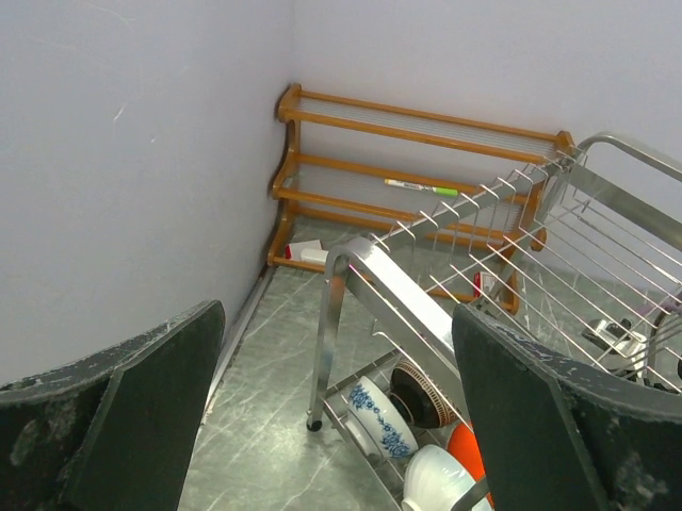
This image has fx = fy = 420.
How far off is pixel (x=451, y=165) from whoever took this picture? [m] approx. 0.812 meters
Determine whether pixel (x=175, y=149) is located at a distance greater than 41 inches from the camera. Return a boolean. false
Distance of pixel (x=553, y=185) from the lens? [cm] approx. 56.9 centimeters
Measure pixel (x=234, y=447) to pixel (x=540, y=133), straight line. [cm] approx. 71.9 centimeters
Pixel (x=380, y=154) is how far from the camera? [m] approx. 0.829 meters
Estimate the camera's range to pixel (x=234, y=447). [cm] approx. 59.4 centimeters
